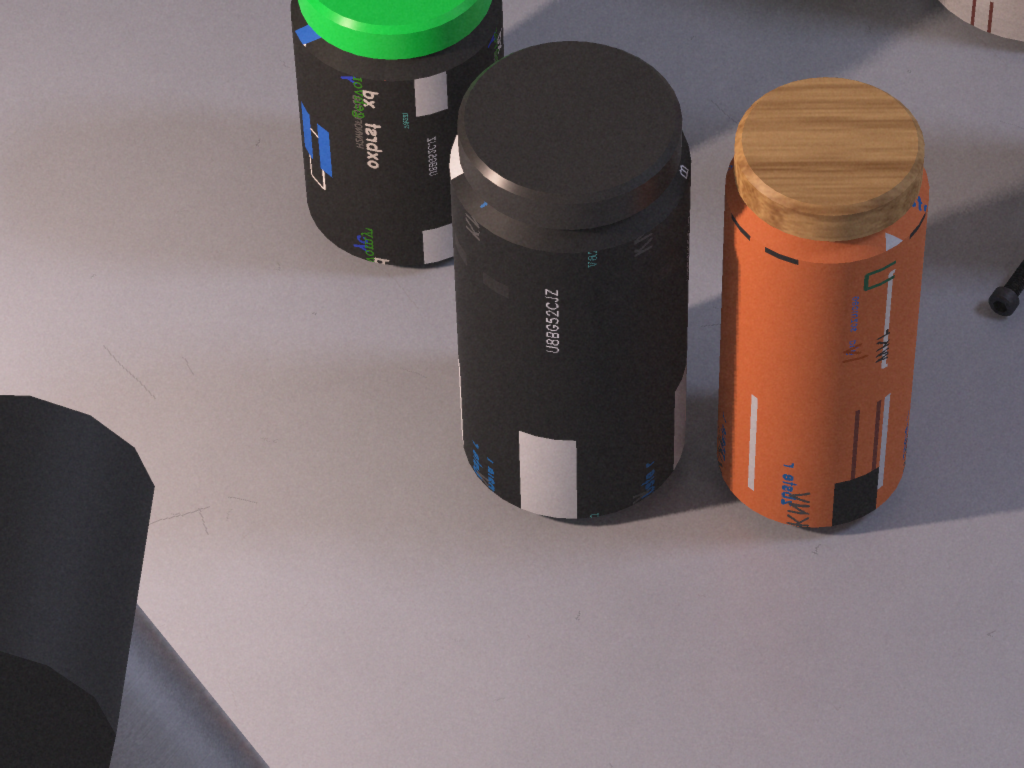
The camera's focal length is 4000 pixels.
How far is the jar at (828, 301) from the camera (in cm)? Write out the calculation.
True size: about 5.9 cm
Endpoints: (722, 297), (918, 306)
Size in pixels = sqrt((918 - 722)^2 + (306 - 297)^2) = 196 px
Distance = focal length * true size / size in pixels = 4000 * 5.9 / 196 = 120.4 cm
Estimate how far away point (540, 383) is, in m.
1.210
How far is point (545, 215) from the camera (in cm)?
115.5
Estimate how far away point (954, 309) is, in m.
1.319
